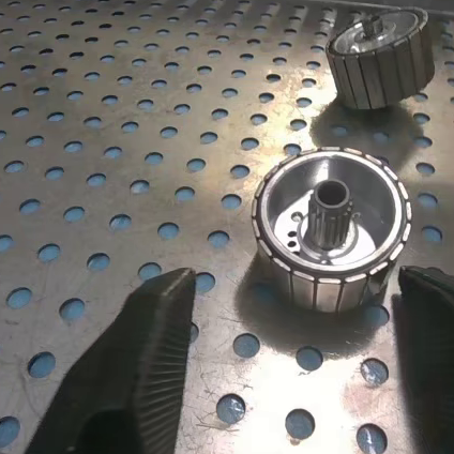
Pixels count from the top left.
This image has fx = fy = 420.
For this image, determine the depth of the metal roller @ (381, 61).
Approximately 14 centimetres.
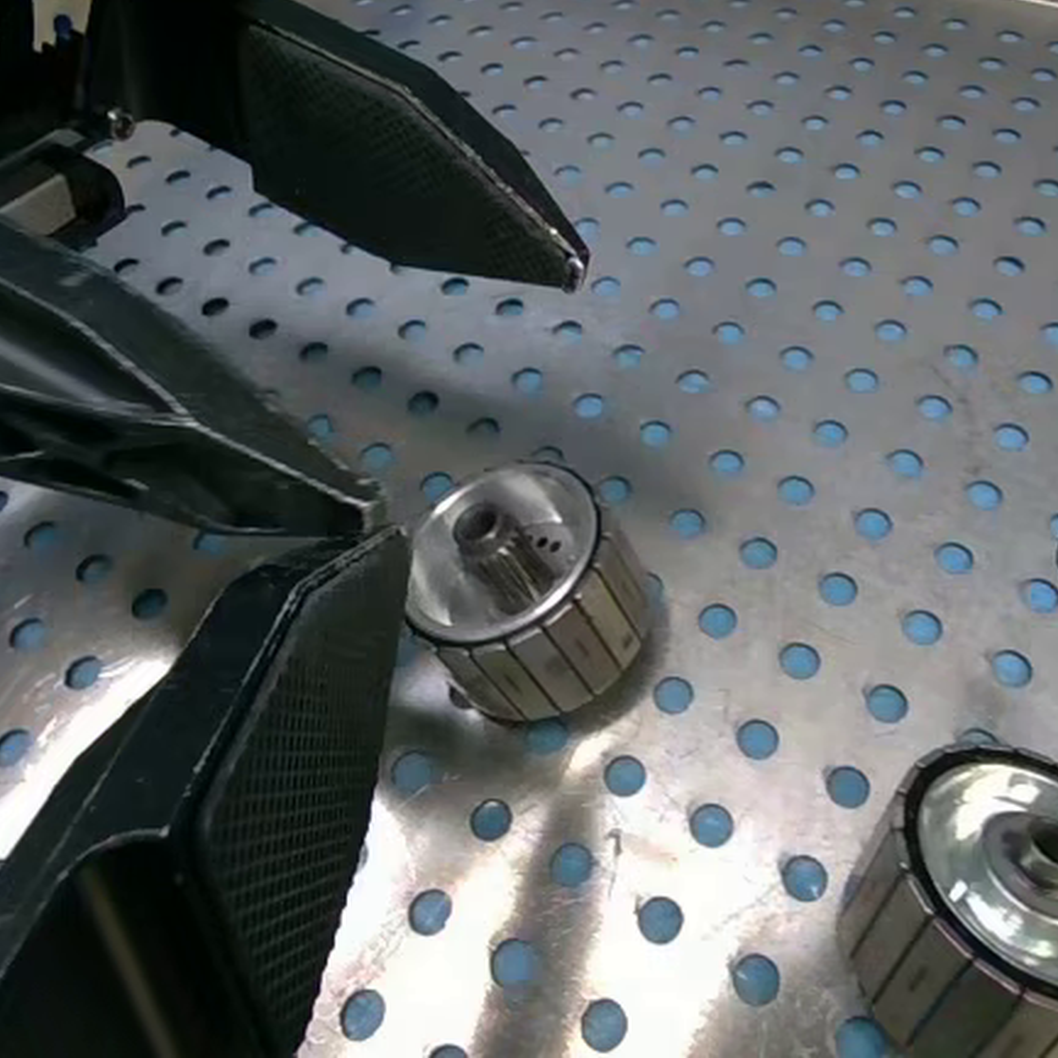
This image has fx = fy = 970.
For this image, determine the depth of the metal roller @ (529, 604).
Approximately 13 centimetres.
